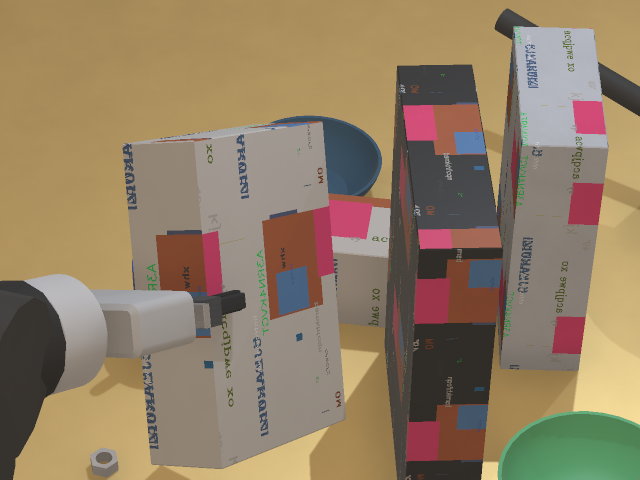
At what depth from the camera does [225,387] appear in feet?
4.173

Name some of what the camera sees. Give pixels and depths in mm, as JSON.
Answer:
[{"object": "nut", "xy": [101, 457], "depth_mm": 1481}]

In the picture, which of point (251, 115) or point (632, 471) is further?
point (251, 115)

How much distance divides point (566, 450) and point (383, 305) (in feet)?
0.655

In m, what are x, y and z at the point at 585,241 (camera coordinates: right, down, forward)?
(0.198, 0.001, 1.472)

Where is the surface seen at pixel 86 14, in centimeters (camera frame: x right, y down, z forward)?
(-22.9, -22.1, 193.0)

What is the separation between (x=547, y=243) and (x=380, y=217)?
164 millimetres

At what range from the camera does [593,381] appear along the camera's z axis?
1554mm

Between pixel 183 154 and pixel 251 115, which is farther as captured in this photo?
pixel 251 115

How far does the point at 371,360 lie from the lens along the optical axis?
156.9 cm

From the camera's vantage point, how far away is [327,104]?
182.4 cm

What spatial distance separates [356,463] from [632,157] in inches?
17.76

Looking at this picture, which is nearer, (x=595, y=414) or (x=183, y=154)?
(x=183, y=154)

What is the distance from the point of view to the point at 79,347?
3.799 ft

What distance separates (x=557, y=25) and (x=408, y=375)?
26.44 inches

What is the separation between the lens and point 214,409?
4.150ft

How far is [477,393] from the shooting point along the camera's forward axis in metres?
1.337

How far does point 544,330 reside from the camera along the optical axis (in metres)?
1.533
